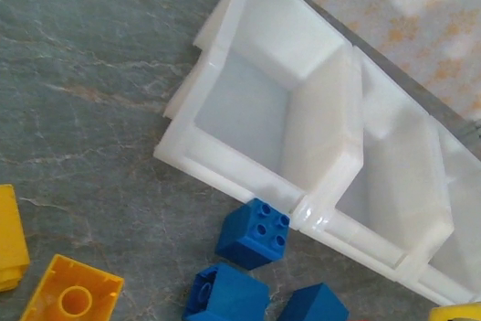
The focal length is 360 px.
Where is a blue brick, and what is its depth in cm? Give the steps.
Location: (228, 301)
Edge pixels: (193, 287), (264, 317)
Span in the image = √((264 − 193)² + (317 − 287)²) = 77 px
Actual span ≈ 4.9 cm
Distance = focal length × actual span / span in the image = 360 × 4.9 / 77 = 22.9 cm
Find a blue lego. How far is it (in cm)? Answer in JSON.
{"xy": [255, 231], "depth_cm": 22.7}
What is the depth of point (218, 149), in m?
0.232
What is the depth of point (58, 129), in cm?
21.7
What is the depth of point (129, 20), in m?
0.284
